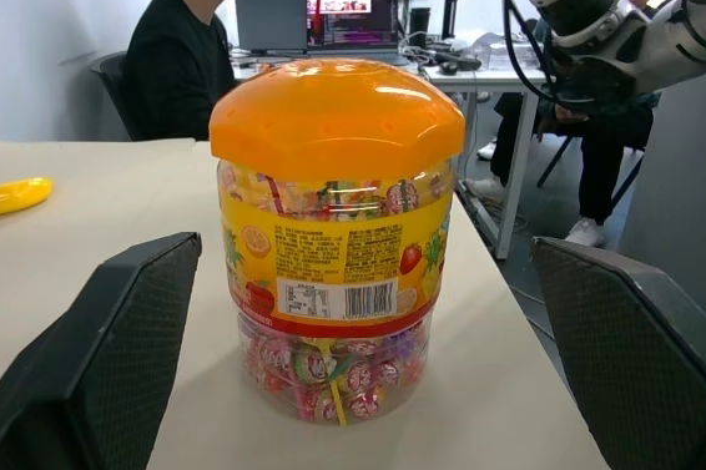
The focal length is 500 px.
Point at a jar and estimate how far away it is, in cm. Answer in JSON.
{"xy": [337, 226], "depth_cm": 23.2}
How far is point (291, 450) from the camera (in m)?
0.295
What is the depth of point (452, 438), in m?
0.305
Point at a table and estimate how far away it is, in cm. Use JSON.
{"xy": [87, 287], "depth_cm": 7.0}
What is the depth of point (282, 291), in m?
0.254
